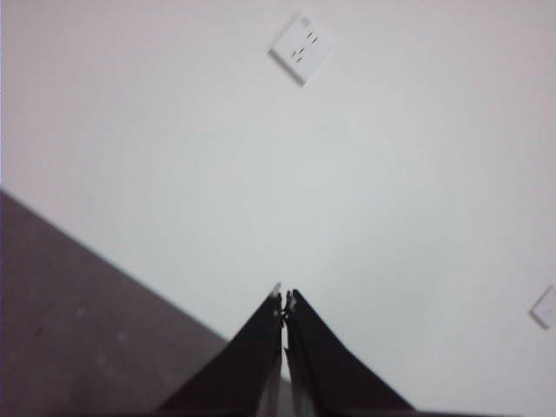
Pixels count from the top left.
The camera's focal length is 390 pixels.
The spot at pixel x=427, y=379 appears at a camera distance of 36.8 inches.
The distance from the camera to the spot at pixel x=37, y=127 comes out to 25.4 inches.
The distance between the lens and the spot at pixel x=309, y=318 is 3.9 inches.
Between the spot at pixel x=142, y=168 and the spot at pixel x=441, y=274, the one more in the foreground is the spot at pixel x=142, y=168.
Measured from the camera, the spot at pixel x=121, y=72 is 25.9 inches away.
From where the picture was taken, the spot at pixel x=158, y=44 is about 26.1 inches away.
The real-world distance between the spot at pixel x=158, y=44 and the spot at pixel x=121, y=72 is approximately 3.0 inches.
